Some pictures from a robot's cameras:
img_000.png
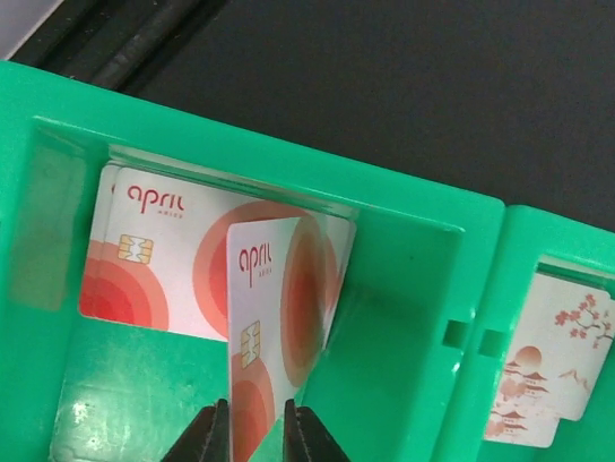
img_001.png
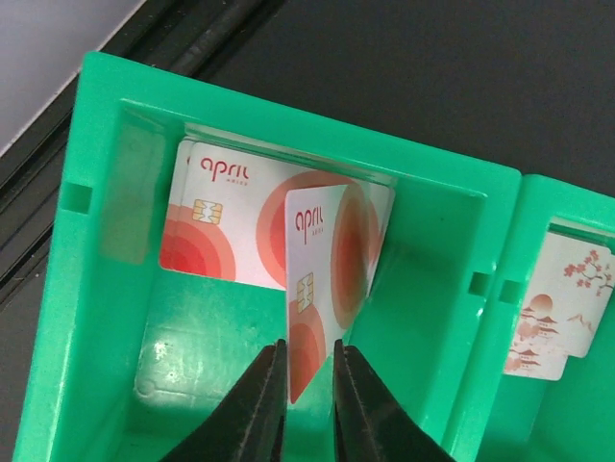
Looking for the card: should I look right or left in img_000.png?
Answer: right
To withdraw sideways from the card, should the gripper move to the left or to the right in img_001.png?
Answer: left
